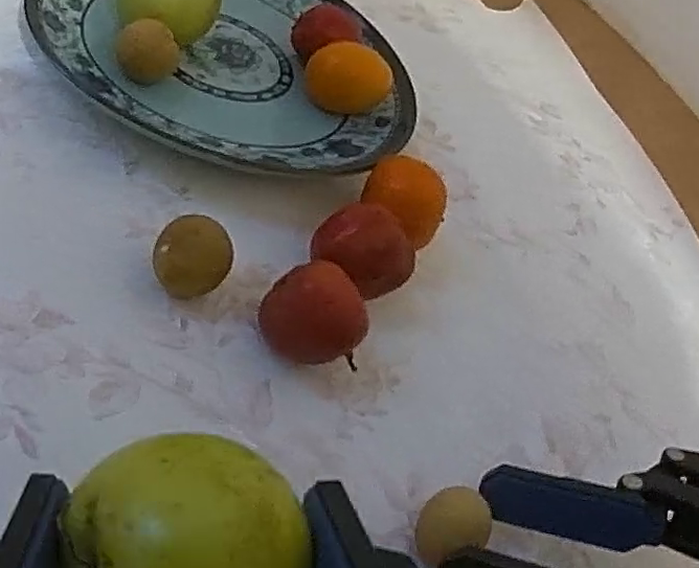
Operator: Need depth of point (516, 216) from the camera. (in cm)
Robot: Maybe 30.8 centimeters.
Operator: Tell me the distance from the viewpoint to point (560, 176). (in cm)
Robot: I'd estimate 35.4 centimeters.
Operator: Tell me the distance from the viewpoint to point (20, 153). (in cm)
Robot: It's 19.0 centimeters away.
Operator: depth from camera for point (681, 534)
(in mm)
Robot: About 171 millimeters.
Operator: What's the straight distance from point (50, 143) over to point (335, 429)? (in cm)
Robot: Just about 13.4 centimeters.
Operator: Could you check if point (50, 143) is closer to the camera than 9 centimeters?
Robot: No
